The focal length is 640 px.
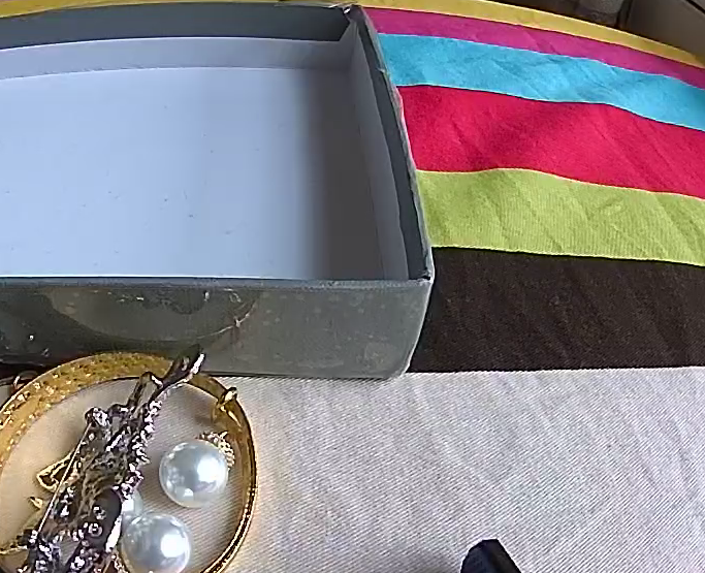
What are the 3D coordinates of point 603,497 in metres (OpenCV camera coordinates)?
(0.060, 0.046, 0.134)

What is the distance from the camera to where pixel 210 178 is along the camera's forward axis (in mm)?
197

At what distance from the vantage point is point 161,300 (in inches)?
4.88

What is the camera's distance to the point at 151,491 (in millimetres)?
120

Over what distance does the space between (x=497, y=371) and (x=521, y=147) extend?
4.67 inches

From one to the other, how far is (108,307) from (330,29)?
176 mm

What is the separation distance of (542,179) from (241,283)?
0.145 meters

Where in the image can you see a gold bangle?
(113, 482)

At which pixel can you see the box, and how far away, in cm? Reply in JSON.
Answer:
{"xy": [20, 317], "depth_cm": 12.3}

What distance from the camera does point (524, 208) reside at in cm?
21.2

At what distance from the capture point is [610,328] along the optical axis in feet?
0.575

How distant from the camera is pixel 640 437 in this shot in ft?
0.487

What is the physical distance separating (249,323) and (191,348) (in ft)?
0.052

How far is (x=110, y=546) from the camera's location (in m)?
0.100

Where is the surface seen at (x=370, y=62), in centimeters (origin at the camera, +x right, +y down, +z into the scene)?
(0.9, -8.0, 21.8)

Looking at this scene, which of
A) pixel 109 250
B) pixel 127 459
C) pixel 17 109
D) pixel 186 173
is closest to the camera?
pixel 127 459

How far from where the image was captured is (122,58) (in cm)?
24.9

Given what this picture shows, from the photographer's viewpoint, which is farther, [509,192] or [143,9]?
[143,9]

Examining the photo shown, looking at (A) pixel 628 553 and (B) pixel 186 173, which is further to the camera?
(B) pixel 186 173
